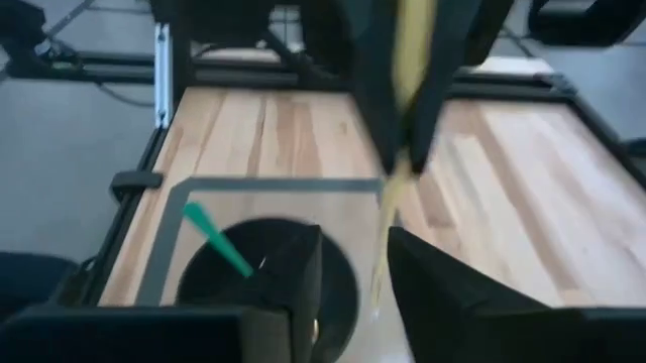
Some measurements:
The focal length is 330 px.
excess range of the spot at pixel (127, 78) relative to the spot at pixel (394, 266)	464 mm
the spot at pixel (532, 199) observed depth	462 mm
straight-line distance the spot at pixel (163, 275) to the spot at pixel (179, 147)	203 mm
dist the spot at pixel (394, 266) to the spot at pixel (127, 78)	623 mm
camera proximity the spot at pixel (163, 275) vs the spot at pixel (179, 147)	The spot at pixel (163, 275)
farther from viewpoint the spot at pixel (608, 73) vs the spot at pixel (480, 143)	The spot at pixel (608, 73)
